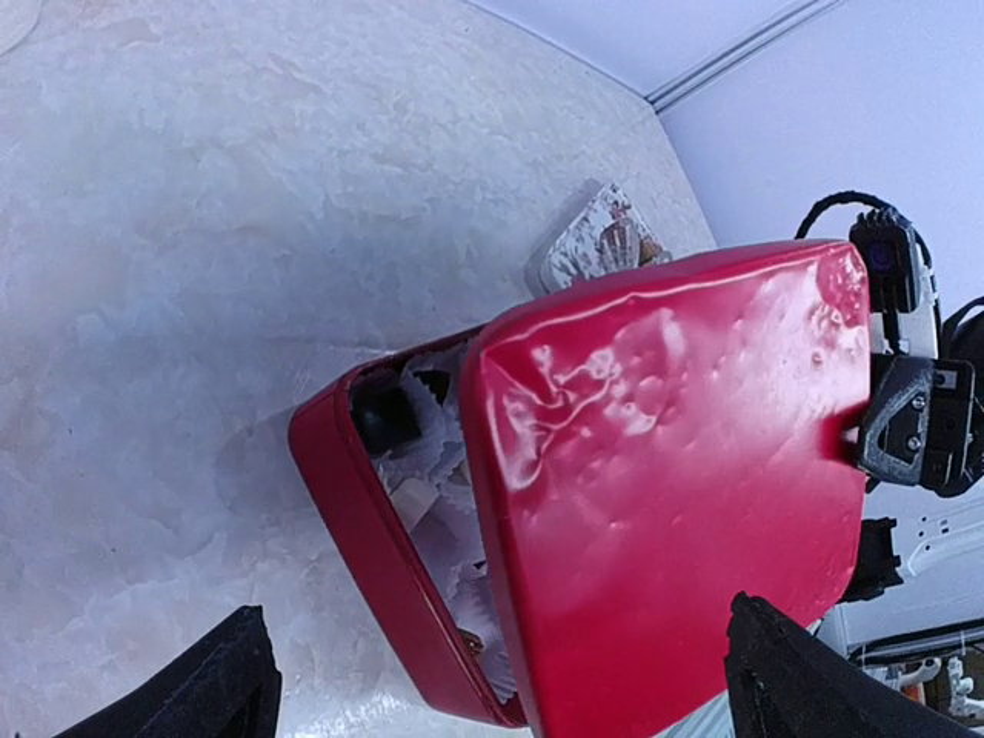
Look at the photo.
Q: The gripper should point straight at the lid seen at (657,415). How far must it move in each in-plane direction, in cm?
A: right by 4.5cm, up by 1.0cm
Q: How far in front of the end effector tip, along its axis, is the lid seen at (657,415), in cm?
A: 6.5cm
